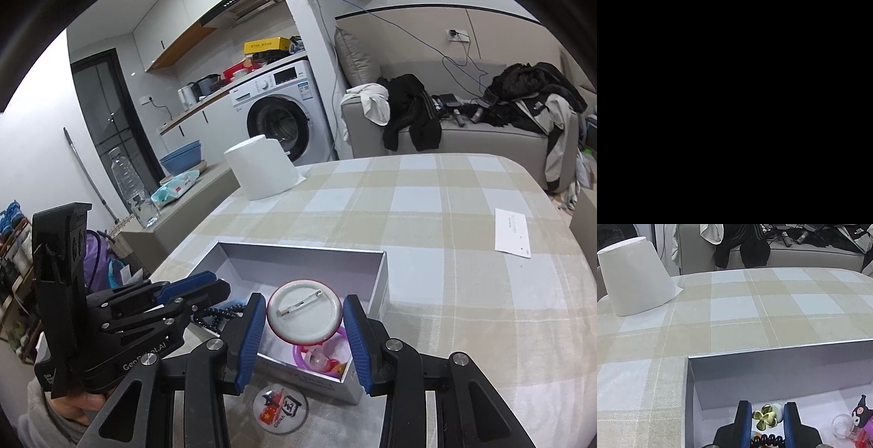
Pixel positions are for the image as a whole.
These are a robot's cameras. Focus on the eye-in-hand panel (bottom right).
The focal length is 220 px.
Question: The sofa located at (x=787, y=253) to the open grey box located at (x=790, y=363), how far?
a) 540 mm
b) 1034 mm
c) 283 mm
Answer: b) 1034 mm

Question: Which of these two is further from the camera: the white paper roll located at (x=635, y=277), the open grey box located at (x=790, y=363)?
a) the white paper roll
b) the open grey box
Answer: a) the white paper roll

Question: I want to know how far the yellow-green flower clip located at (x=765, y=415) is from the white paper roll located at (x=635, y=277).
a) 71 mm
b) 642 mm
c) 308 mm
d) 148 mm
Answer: c) 308 mm

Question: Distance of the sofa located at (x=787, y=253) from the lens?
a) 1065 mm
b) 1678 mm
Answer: a) 1065 mm

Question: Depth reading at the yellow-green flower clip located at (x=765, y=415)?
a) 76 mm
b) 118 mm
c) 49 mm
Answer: b) 118 mm

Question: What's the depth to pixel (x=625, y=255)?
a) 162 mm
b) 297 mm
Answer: b) 297 mm

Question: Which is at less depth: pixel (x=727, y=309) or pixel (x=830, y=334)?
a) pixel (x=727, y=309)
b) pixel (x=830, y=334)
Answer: b) pixel (x=830, y=334)

